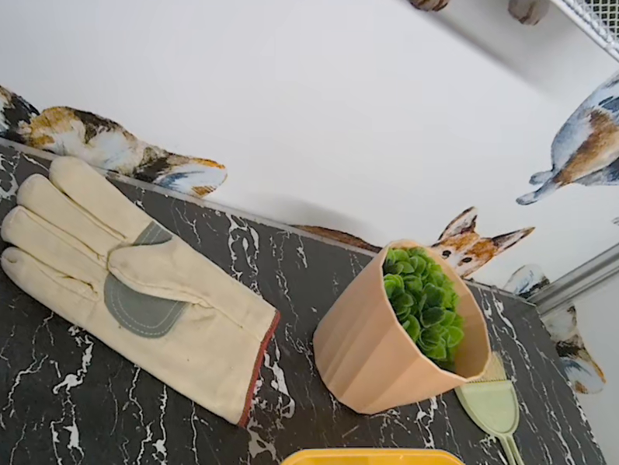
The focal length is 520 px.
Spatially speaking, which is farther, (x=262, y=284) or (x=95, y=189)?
(x=262, y=284)

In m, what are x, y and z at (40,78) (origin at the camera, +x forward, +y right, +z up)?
(0.440, -0.229, 0.120)

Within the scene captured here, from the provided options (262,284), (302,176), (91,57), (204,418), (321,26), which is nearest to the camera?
(204,418)

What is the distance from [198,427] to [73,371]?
0.11 m

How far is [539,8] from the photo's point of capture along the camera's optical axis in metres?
0.52

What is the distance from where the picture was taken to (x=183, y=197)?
552 mm

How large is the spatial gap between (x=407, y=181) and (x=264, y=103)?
215mm

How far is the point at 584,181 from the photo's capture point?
730 millimetres

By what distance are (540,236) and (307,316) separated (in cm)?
43.7

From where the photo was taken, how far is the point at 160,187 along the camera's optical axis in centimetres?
54.8

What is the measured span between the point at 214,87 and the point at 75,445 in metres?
0.31

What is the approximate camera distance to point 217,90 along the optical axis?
493 mm

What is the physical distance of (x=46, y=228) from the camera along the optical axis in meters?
0.40

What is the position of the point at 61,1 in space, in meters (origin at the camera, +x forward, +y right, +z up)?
(0.401, -0.188, 0.160)

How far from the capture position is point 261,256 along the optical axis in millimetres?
560

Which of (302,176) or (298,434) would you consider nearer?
(298,434)

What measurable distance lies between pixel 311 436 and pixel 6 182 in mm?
335

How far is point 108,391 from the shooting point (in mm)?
368

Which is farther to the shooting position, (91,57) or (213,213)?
(213,213)

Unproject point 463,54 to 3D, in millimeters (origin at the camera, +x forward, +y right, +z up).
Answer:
(532, 139, 150)

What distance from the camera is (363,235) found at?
710 millimetres

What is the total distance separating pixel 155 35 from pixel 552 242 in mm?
649

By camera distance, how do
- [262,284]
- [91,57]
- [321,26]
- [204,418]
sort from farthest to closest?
[262,284] → [321,26] → [91,57] → [204,418]
